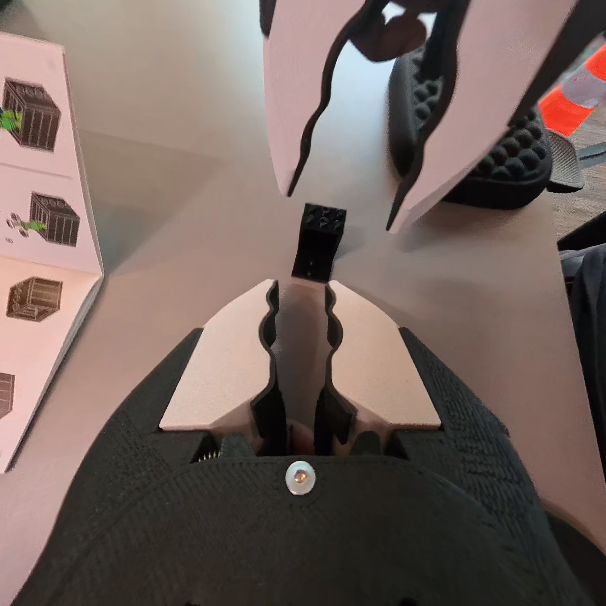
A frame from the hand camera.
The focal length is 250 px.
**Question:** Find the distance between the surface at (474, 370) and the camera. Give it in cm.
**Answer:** 15.2 cm

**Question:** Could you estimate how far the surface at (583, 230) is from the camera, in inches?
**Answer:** 14.8 in

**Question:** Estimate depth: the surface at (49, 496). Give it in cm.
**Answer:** 11.5 cm

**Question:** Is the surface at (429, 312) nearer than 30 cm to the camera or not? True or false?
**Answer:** true

